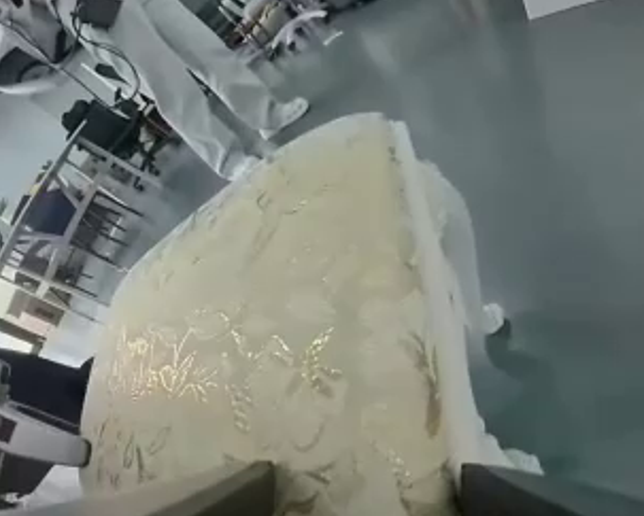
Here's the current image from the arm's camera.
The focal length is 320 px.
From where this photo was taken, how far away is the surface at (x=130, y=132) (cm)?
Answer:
around 270.0cm
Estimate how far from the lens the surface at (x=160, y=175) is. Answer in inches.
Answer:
around 103.0in
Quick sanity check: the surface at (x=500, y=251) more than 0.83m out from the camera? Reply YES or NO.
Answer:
NO
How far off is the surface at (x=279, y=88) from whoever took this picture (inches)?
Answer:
around 70.4in
